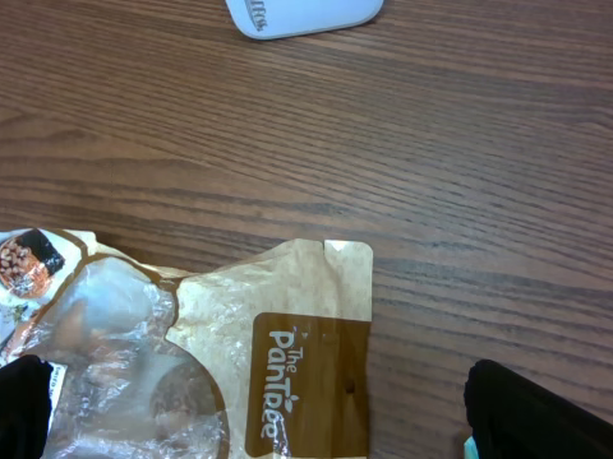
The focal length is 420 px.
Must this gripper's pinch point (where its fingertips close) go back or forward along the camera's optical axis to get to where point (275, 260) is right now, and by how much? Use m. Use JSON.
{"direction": "forward", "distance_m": 0.128}

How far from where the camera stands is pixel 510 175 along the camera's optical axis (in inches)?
9.21

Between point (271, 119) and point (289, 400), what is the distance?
0.163 m

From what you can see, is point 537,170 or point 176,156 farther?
point 176,156

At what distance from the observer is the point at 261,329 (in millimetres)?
206

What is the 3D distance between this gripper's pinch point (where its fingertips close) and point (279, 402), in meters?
0.116

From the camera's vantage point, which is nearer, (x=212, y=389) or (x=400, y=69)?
(x=212, y=389)

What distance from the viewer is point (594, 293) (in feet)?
0.725

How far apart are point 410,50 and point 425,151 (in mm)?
63

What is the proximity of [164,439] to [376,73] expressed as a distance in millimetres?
234

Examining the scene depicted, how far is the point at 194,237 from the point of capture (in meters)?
0.252

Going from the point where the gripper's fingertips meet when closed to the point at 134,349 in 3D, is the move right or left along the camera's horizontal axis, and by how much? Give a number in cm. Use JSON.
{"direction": "left", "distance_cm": 8.5}

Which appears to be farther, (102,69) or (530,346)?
(102,69)

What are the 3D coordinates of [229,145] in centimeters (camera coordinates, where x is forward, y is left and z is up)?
(25.8, 4.9, 5.3)

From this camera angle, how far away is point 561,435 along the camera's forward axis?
7.0 centimetres

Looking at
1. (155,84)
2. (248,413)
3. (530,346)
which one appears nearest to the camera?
(248,413)

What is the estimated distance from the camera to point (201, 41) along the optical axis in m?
0.271

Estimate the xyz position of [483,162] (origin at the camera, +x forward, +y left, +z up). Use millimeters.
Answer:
(237, -96, 37)

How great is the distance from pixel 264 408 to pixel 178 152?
163 mm

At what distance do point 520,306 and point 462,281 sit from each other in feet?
0.099

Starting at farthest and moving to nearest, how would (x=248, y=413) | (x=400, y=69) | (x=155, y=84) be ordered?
(x=155, y=84) > (x=400, y=69) > (x=248, y=413)

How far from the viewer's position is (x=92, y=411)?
210 mm

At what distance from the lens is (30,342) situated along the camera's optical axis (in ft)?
0.734

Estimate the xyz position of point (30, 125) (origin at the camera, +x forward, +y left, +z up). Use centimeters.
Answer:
(28.0, 20.0, 7.5)

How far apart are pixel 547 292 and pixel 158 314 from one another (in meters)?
0.203

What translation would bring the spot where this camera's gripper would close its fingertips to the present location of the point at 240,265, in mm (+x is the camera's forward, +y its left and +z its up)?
(125, 27, 15)

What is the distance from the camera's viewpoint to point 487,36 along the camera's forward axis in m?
0.246
